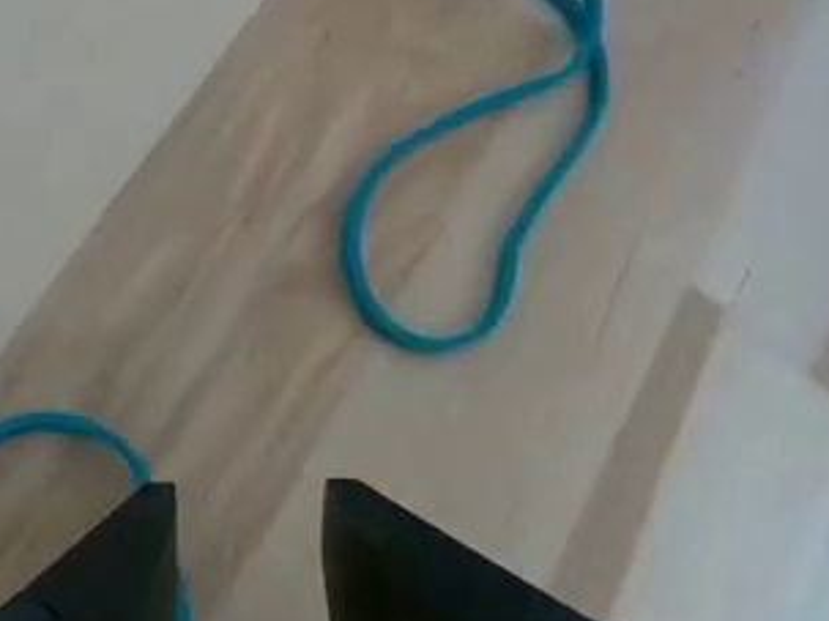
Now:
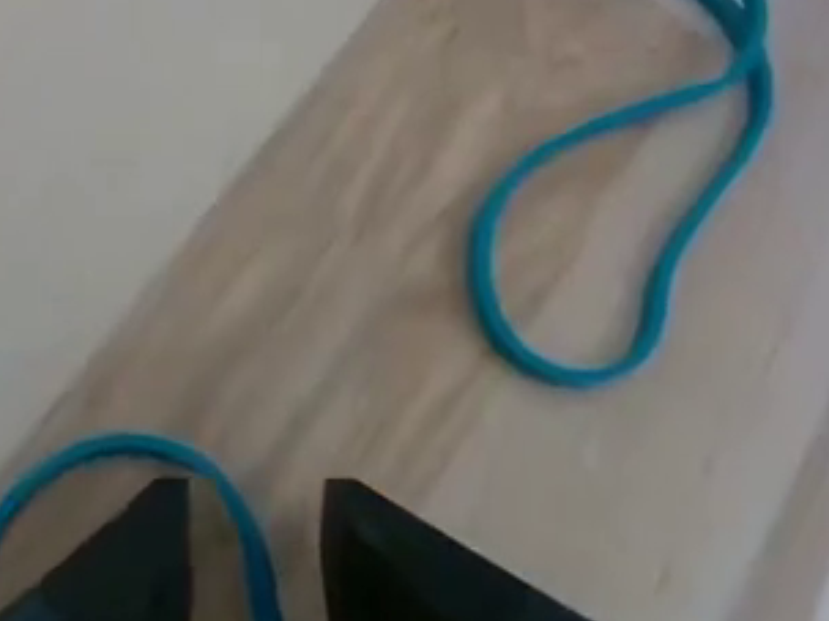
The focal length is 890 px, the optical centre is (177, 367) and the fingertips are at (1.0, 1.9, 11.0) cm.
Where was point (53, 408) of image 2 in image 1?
out of view
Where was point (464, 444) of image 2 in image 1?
[339, 407]
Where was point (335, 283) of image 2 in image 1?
[225, 266]
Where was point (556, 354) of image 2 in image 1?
[419, 324]
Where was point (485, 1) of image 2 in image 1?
[356, 2]
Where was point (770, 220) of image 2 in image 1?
[606, 194]
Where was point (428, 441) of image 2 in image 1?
[307, 408]
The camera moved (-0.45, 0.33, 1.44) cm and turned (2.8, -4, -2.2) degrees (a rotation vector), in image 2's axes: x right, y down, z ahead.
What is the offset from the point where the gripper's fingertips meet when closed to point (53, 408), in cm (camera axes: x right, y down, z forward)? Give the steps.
Same point in image 1: out of view, so can't triangulate
Depth by eye ≈ 10.9 cm
Right of the camera = (x - centre x) · depth / focal length = (53 - 177) · 10.9 / 890 = -1.5 cm
Down from the camera = (y - centre y) · depth / focal length = (408 - 367) · 10.9 / 890 = 0.5 cm
Offset = (right, down, depth) - fingertips = (-1.5, 0.5, 10.9) - (1.0, 1.9, 11.0) = (-2.5, -1.4, -0.1) cm
Between the fingers? maybe
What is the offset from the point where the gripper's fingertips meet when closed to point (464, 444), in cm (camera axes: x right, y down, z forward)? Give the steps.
Same point in image 1: (339, 407)
Lens distortion: small
Corrected for the turn = (339, 407) rotated by (-2.8, 4, 2.2) degrees = (402, 459)
Disparity in x = 402 - 464 = -62 px
Pixels from centre = 402 - 177 = 225 px
Depth = (focal length · move right - pixels from centre · move ahead) / disparity = (890 · (-0.45) - 225 · 1.44) / (-62) = (-400.5 - 324) / (-62) = -724.5 / (-62) = 11.7 cm
Right of the camera = (x - centre x) · depth / focal length = (464 - 177) · 11.7 / 890 = 3.8 cm
Down from the camera = (y - centre y) · depth / focal length = (444 - 367) · 11.7 / 890 = 1.0 cm
Offset = (right, down, depth) - fingertips = (3.8, 1.0, 11.7) - (1.0, 1.9, 11.0) = (2.8, -0.9, 0.7) cm
Between the fingers? maybe
